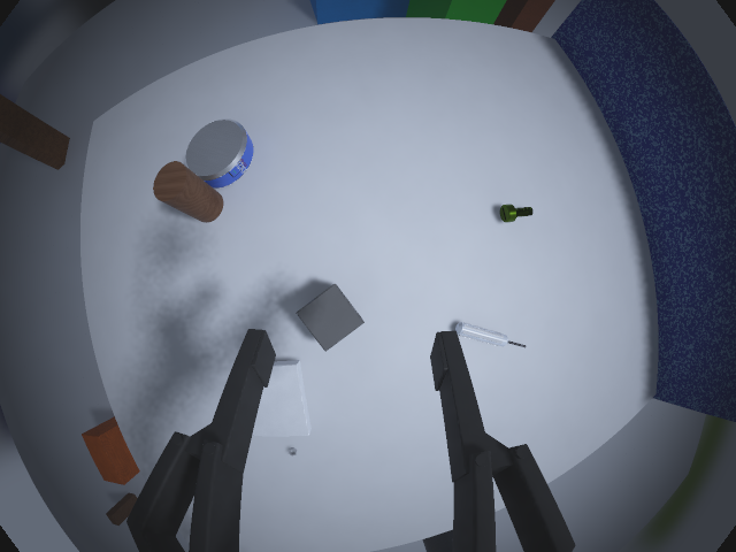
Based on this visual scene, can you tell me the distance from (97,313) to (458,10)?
5.028 feet

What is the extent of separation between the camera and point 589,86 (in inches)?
13.92

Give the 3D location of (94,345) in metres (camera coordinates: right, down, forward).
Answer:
(-0.421, 0.107, 0.267)

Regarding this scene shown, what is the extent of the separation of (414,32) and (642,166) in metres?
0.489

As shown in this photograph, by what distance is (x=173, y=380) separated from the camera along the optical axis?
0.910 feet

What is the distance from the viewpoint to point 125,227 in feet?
0.926

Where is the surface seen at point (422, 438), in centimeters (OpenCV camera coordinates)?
(6.7, 20.1, 29.6)

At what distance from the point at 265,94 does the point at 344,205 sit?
0.206m

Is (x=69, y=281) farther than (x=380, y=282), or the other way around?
(x=69, y=281)

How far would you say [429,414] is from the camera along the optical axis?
11.75 inches

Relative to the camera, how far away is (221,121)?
265mm

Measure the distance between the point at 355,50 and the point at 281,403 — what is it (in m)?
0.489

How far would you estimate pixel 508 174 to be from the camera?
0.324 m

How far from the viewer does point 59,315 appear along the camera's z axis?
0.989 metres

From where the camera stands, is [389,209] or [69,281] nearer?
[389,209]

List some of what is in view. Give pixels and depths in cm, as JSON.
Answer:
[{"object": "cube", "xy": [330, 317], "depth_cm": 25.2}, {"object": "box", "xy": [283, 403], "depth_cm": 26.8}, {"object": "screwdriver", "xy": [483, 335], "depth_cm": 29.3}, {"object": "cylinder", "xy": [188, 192], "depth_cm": 21.7}, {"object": "can", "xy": [220, 153], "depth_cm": 26.3}, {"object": "bolt", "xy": [512, 213], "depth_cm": 29.7}]

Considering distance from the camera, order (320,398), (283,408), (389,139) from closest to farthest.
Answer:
(283,408), (320,398), (389,139)

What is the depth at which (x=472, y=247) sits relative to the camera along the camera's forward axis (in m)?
0.313
